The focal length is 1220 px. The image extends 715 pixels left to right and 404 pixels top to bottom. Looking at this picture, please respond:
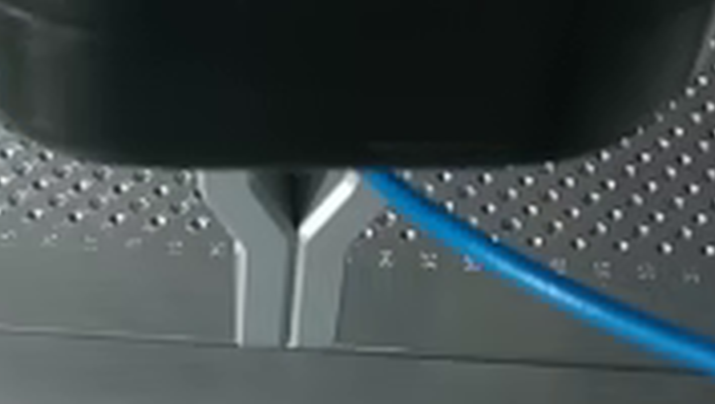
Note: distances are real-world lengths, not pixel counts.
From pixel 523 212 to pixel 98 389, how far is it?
226mm

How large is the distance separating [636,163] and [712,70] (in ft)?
0.300

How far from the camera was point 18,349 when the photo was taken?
1.709 feet

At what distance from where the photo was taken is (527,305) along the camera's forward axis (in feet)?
1.877

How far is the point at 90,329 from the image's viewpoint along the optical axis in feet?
1.751

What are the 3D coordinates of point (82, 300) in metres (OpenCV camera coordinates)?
(-0.124, 0.044, 0.544)

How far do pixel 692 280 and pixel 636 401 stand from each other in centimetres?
7.9

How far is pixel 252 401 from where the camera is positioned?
1.699ft

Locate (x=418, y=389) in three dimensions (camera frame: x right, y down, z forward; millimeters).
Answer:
(26, 81, 533)

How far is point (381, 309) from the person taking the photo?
56.1cm

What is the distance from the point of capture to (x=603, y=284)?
1.923 feet

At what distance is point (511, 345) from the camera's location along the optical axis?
0.555m

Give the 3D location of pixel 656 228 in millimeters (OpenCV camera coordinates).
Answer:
(141, 13, 614)

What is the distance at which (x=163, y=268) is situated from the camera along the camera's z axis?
0.562 m

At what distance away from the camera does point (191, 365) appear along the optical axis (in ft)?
1.729
